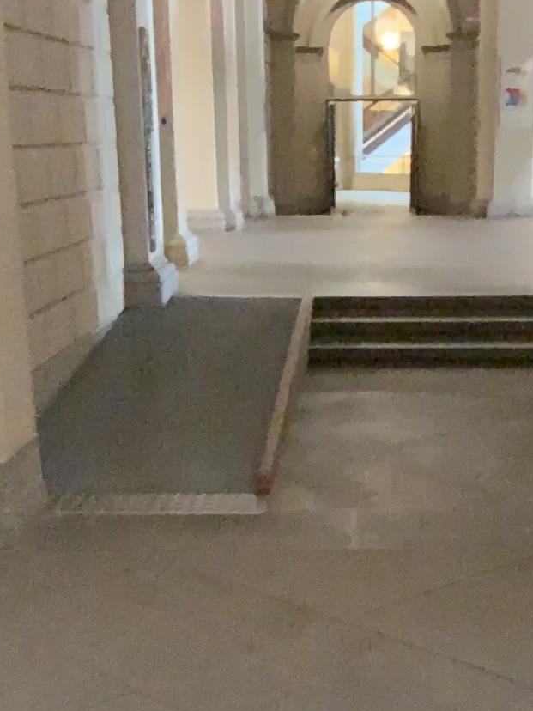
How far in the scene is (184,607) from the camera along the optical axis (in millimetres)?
4511

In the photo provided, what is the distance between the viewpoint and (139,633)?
430cm

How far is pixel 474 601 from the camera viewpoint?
14.7ft

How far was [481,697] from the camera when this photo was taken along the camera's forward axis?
3766 mm

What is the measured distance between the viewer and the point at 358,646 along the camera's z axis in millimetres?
4157

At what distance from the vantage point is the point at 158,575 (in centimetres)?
481
